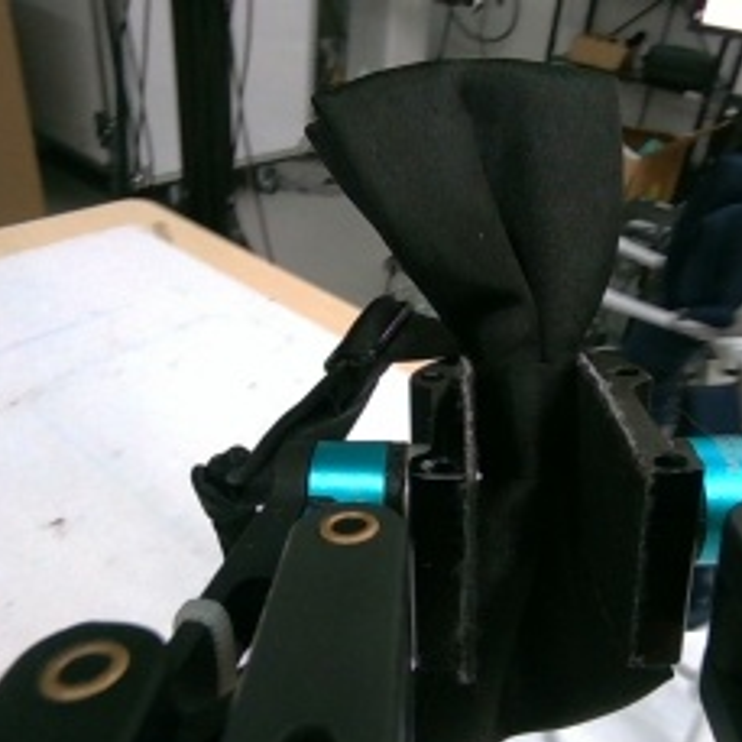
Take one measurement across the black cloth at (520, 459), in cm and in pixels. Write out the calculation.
Actual size ≈ 10.4 cm
Opposite edges: (453, 62), (566, 724)
Apparent size = √((566 − 453)² + (724 − 62)²) = 672 px
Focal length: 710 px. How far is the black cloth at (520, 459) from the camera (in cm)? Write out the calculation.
Distance from the camera = focal length × actual size ÷ apparent size = 710 × 10.4 ÷ 672 = 11.0 cm
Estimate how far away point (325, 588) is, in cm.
6.1
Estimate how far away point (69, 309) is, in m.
0.530
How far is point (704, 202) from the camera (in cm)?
18.1
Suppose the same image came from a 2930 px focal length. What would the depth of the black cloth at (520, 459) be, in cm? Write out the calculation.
Distance from the camera = focal length × actual size ÷ apparent size = 2930 × 10.4 ÷ 672 = 45.3 cm
